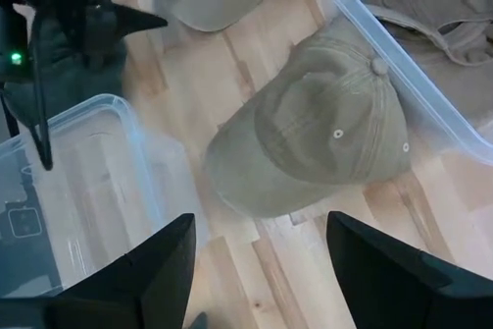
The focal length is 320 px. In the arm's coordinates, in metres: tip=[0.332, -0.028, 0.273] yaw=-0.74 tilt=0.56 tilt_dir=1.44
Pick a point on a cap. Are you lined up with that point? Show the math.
Cap: pixel (467, 26)
Spot straight below the gripper: (329, 212)
Error right in the picture ≈ 0.141 m
Error up in the picture ≈ 0.185 m
Picture right, in the arm's axes = (cos(yaw), sin(yaw)) = (cos(-0.74), sin(-0.74)) = (0.738, -0.674)
Picture up, in the arm's axes = (-sin(yaw), cos(yaw)) = (0.674, 0.738)
Move = error right · picture right + error up · picture up = 0.141 · (0.738, -0.674) + 0.185 · (0.674, 0.738) = (0.229, 0.041) m
New position = tip + move = (0.332, -0.028) + (0.229, 0.041) = (0.561, 0.013) m
Length of the move = √(0.229² + 0.041²) = 0.233 m
Lined up (within 0.02 m)? 0.233 ≥ 0.02, so no
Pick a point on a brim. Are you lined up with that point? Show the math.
Brim: pixel (264, 194)
Spot straight below the gripper: (329, 212)
Error right in the picture ≈ -0.067 m
Error up in the picture ≈ 0.020 m
Picture right, in the arm's axes = (cos(yaw), sin(yaw)) = (cos(-0.74), sin(-0.74)) = (0.738, -0.674)
Picture up, in the arm's axes = (-sin(yaw), cos(yaw)) = (0.674, 0.738)
Move = error right · picture right + error up · picture up = -0.067 · (0.738, -0.674) + 0.020 · (0.674, 0.738) = (-0.036, 0.060) m
New position = tip + move = (0.332, -0.028) + (-0.036, 0.060) = (0.296, 0.032) m
Length of the move = √((-0.036)² + 0.060²) = 0.070 m
Lined up (within 0.02 m)? 0.070 ≥ 0.02, so no
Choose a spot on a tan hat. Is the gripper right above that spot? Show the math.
Tan hat: pixel (312, 138)
Spot straight below the gripper: (329, 212)
Error right in the picture ≈ -0.008 m
Error up in the picture ≈ 0.073 m
Picture right, in the arm's axes = (cos(yaw), sin(yaw)) = (cos(-0.74), sin(-0.74)) = (0.738, -0.674)
Picture up, in the arm's axes = (-sin(yaw), cos(yaw)) = (0.674, 0.738)
Move = error right · picture right + error up · picture up = -0.008 · (0.738, -0.674) + 0.073 · (0.674, 0.738) = (0.043, 0.059) m
New position = tip + move = (0.332, -0.028) + (0.043, 0.059) = (0.375, 0.031) m
Length of the move = √(0.043² + 0.059²) = 0.073 m
Lined up (within 0.02 m)? 0.073 ≥ 0.02, so no
